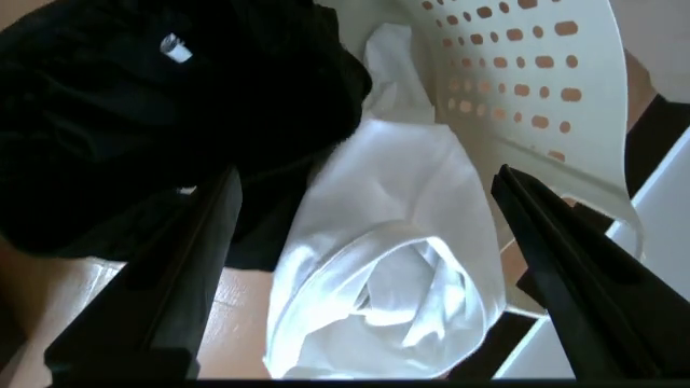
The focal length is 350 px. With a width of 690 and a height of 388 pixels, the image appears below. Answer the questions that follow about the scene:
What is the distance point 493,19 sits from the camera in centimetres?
42.3

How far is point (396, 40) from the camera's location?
56.6 cm

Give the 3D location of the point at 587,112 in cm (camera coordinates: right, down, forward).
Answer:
(25.7, -8.5, 36.9)

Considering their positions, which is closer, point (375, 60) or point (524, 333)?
point (375, 60)

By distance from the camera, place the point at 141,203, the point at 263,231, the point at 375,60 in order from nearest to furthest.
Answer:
the point at 141,203 → the point at 263,231 → the point at 375,60

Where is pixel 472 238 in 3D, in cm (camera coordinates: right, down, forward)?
(12.6, 4.5, 34.5)

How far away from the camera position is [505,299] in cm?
32.8

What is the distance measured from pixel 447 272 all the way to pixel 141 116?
0.280 m

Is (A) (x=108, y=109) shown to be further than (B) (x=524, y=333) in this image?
No

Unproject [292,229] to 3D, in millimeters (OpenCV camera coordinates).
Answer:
(-46, 32, 314)

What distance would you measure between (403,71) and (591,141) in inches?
11.58

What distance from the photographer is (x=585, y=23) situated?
0.334 metres

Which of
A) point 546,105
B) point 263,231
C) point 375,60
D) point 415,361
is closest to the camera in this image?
point 263,231

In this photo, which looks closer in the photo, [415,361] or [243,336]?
[415,361]

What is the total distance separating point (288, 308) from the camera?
308mm

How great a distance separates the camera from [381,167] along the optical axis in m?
0.357

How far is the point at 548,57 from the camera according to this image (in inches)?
15.26

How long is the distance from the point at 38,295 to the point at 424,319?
0.607 m

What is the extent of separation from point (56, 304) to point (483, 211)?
66.9 centimetres

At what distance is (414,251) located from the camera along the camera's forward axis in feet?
1.155

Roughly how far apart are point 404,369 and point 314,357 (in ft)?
0.293

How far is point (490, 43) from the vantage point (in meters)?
0.454

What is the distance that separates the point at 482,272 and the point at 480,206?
7.4cm
